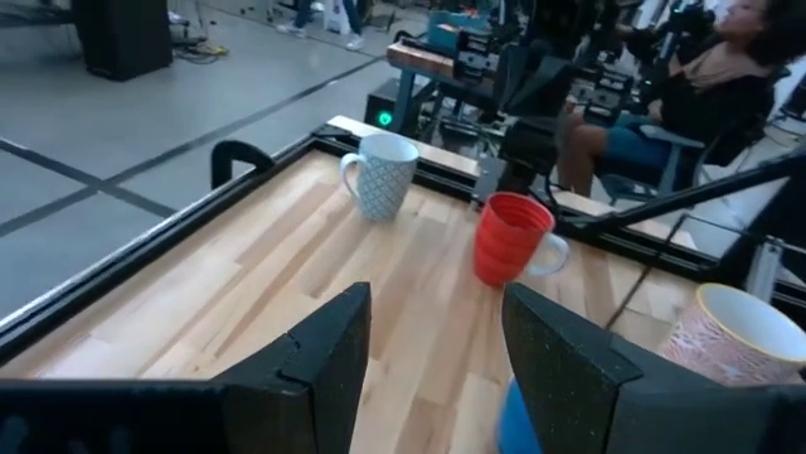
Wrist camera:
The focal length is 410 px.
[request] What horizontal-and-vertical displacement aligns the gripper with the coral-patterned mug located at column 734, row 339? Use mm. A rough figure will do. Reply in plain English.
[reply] Correction is 251 millimetres to the right and 136 millimetres down.
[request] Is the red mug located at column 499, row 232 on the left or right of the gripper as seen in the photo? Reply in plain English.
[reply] My answer: right.
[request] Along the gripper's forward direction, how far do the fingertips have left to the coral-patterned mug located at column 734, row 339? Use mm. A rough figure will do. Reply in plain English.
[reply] 176 millimetres along the approach axis.
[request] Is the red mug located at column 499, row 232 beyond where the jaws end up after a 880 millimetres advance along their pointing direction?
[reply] No
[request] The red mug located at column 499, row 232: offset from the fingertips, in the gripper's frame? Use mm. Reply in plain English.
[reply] The fingertips will meet the red mug located at column 499, row 232 after a gripper-frame move of 100 millimetres to the right, 113 millimetres down and 359 millimetres forward.
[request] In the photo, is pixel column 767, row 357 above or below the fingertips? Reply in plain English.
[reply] In the photo, pixel column 767, row 357 is below the fingertips.
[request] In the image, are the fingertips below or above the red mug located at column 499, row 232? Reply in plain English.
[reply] In the image, the fingertips are below the red mug located at column 499, row 232.
